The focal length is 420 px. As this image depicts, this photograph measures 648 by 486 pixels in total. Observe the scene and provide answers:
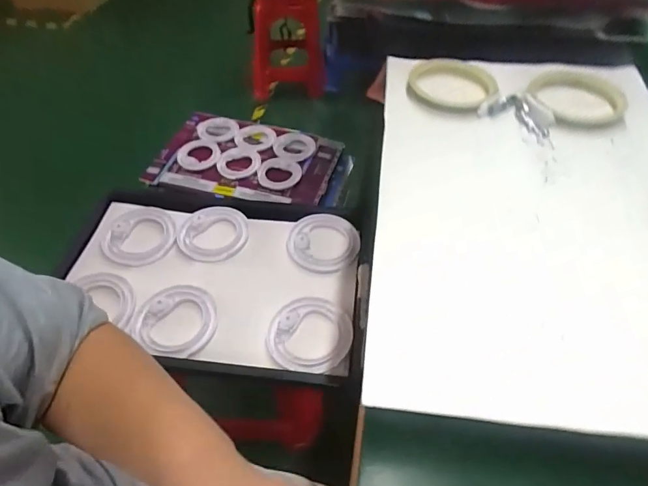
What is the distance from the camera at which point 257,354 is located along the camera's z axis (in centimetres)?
66.1

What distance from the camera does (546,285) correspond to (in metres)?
0.384

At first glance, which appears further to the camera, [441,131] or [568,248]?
[441,131]

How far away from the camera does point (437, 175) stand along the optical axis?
0.500 metres

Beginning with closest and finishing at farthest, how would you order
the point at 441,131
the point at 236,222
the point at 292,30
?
the point at 441,131 → the point at 236,222 → the point at 292,30

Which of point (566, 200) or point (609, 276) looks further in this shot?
point (566, 200)

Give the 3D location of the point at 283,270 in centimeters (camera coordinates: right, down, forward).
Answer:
(-7.3, 4.9, 76.9)

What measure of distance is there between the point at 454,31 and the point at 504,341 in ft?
2.263

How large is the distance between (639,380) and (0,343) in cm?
45.2

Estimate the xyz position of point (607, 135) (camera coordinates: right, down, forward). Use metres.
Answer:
(0.359, -0.136, 0.534)

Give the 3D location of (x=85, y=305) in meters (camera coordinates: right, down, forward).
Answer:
(-0.211, 0.056, 0.375)

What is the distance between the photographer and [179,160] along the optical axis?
1291 millimetres

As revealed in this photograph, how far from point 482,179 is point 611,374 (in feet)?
0.790

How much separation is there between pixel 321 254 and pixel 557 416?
569 mm

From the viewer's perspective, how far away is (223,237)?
799 mm

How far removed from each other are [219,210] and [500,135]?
0.535 meters

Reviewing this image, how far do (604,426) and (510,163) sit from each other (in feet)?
1.007

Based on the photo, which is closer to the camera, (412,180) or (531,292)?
(531,292)

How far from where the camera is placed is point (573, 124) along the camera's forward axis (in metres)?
0.554

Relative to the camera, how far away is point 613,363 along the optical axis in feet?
1.092

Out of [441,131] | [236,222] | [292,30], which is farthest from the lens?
[292,30]

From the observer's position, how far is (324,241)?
2.718 feet

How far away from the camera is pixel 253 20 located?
1.662m
